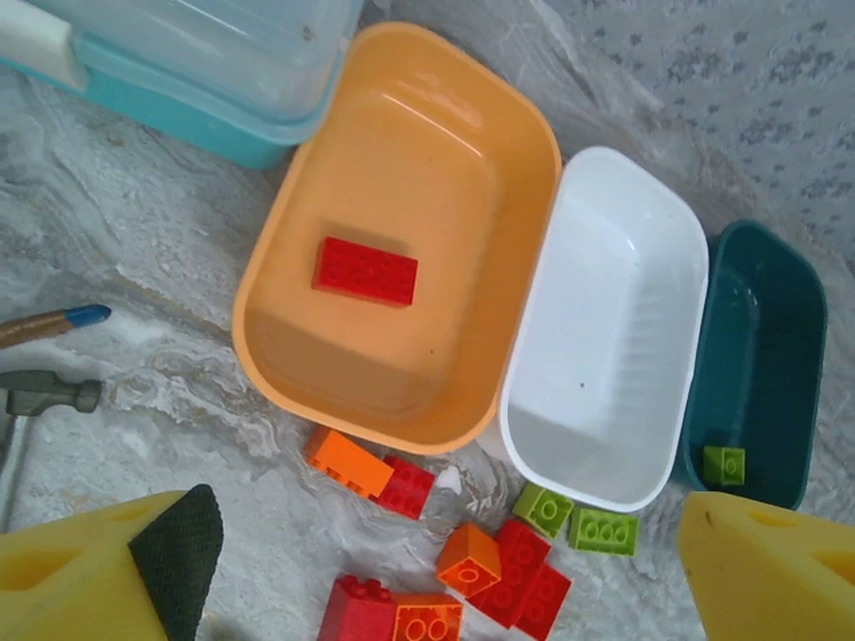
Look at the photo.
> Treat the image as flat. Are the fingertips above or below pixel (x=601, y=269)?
In the image, the fingertips are below pixel (x=601, y=269).
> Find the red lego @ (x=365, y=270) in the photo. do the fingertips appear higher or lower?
In the photo, the fingertips appear lower than the red lego @ (x=365, y=270).
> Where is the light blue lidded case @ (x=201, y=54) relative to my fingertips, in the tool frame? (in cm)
The TCP reaches the light blue lidded case @ (x=201, y=54) after a tool-frame translation of 10.2 centimetres left, 7.9 centimetres up and 17.8 centimetres forward.
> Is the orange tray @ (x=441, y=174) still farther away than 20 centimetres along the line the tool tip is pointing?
Yep
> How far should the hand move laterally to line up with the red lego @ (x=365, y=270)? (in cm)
4.8 centimetres left to line up with the red lego @ (x=365, y=270).
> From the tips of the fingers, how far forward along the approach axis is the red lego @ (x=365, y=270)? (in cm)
Estimated 24.6 centimetres.
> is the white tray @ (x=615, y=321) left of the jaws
Nope
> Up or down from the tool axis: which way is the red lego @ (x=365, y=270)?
For pointing at the red lego @ (x=365, y=270), the required vertical shift in the gripper's frame is down.
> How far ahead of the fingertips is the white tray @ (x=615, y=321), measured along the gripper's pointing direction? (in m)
0.342 metres along the approach axis.
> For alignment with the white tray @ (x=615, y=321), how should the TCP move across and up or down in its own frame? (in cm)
The in-plane displacement from the gripper axis to the white tray @ (x=615, y=321) amounts to 15.1 centimetres right and 12.3 centimetres down.
